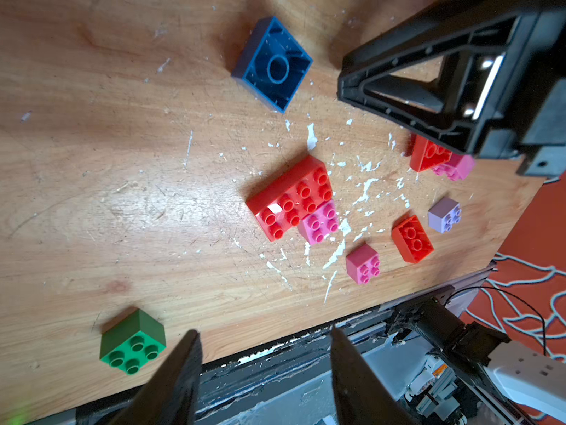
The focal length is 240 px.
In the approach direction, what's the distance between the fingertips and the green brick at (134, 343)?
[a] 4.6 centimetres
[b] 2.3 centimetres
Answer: [a] 4.6 centimetres
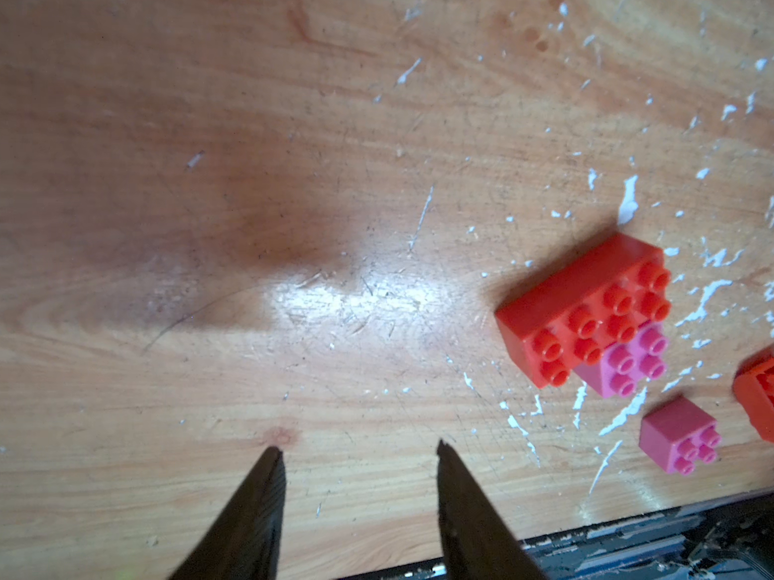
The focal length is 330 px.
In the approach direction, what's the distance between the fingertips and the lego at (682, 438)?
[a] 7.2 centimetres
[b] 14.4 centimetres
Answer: [a] 7.2 centimetres
